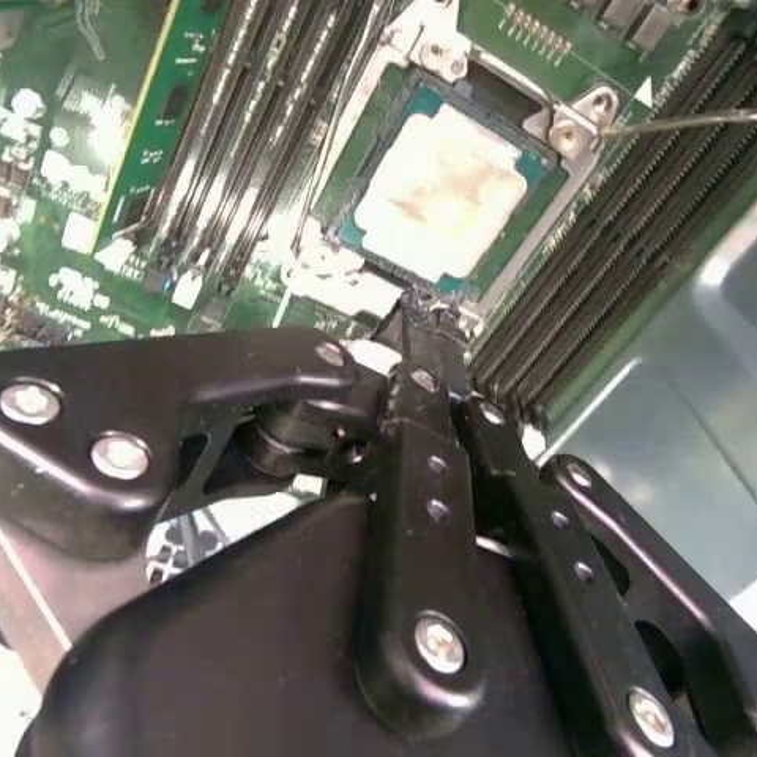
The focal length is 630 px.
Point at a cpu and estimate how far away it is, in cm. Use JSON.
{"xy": [439, 182], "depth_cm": 18.9}
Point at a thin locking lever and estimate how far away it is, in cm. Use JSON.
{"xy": [726, 119], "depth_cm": 14.0}
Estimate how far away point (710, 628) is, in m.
0.093
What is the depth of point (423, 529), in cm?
7.7
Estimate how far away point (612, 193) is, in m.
0.197
